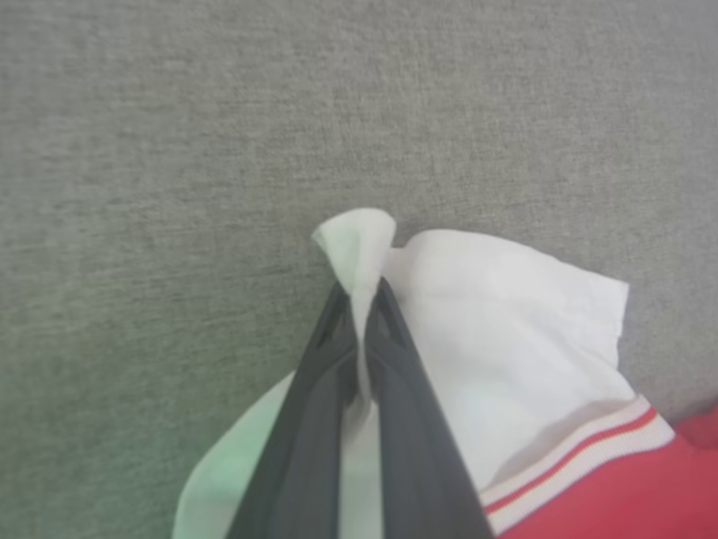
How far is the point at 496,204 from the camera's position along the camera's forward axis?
0.456ft

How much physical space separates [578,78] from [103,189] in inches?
6.89

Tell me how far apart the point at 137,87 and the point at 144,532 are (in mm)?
124

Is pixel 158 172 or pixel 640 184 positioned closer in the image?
pixel 158 172

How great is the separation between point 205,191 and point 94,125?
33mm

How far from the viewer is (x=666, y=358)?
16.3 cm

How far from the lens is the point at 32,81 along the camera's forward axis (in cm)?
10.3

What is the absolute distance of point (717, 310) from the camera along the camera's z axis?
173 millimetres

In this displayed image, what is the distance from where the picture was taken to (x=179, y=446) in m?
0.111

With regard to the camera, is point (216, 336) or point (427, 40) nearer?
point (216, 336)

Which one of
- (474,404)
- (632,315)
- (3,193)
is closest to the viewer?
(3,193)

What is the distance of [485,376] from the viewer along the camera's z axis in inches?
5.10

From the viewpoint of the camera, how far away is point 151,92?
110 mm

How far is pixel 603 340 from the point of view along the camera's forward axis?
0.146 m

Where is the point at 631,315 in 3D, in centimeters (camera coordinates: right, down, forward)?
(11.3, 1.9, 15.5)

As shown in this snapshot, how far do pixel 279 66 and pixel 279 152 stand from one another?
2.7 centimetres

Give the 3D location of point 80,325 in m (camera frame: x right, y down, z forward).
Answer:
(-0.073, 0.015, 0.104)

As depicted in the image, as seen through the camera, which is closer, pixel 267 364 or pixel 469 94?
pixel 267 364

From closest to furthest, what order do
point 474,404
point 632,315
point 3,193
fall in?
point 3,193
point 474,404
point 632,315

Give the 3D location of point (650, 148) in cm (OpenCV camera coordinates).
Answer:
(12.8, -5.3, 16.2)

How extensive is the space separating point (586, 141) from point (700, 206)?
73 millimetres

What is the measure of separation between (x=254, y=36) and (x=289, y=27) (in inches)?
0.46

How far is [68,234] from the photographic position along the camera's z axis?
0.104m
